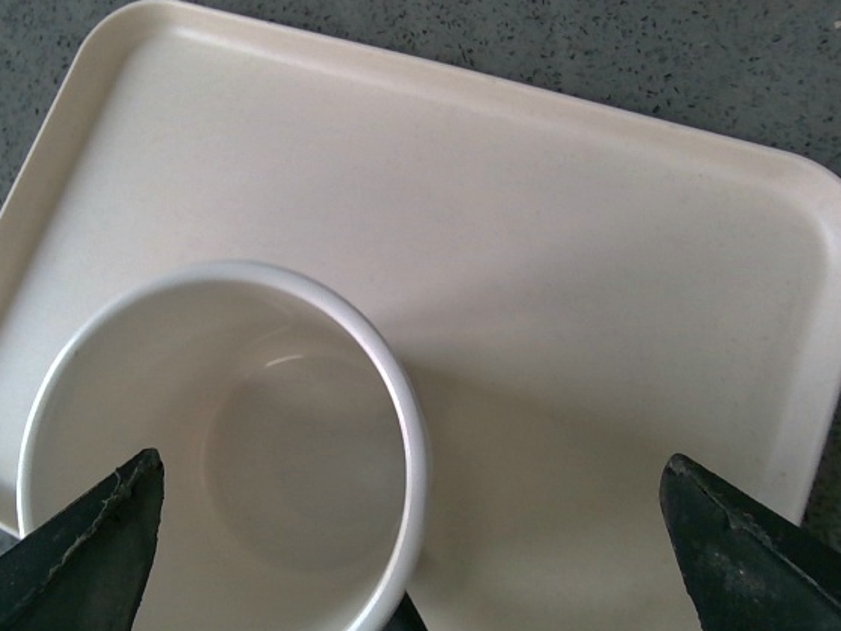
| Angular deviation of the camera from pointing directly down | 15° |
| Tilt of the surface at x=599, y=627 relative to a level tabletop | 1° |
